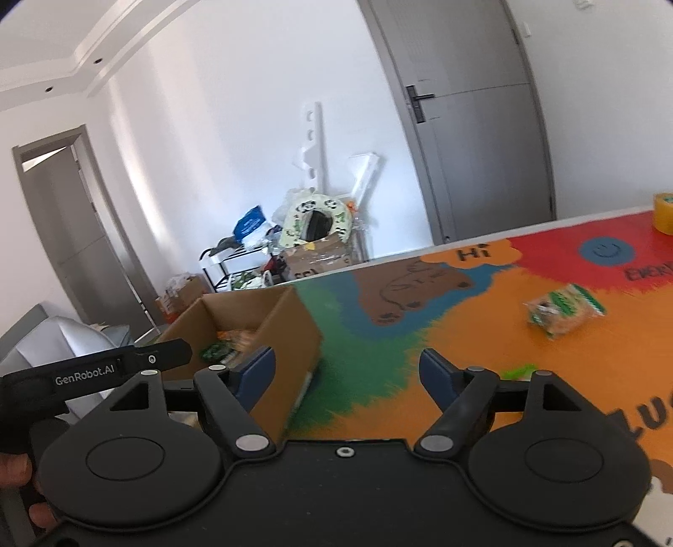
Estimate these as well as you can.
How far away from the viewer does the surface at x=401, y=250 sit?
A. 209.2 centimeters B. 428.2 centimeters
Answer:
A. 209.2 centimeters
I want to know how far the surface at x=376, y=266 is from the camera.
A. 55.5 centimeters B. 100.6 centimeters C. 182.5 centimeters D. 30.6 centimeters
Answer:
A. 55.5 centimeters
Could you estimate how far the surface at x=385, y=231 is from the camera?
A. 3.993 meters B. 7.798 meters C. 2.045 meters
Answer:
C. 2.045 meters
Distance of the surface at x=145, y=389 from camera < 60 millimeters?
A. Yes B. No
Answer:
B. No
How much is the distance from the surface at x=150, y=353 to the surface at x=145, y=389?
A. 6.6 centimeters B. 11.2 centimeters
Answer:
B. 11.2 centimeters
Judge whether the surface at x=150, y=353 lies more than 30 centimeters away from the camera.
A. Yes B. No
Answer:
B. No
